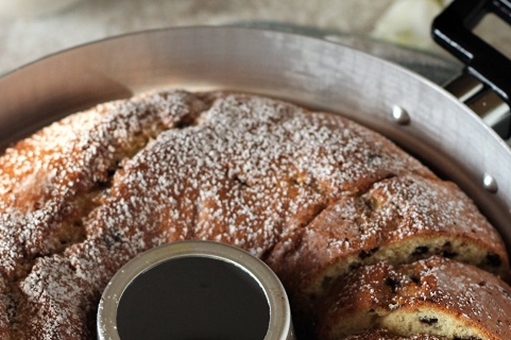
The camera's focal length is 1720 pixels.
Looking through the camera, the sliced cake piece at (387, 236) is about 64.0 centimeters away.
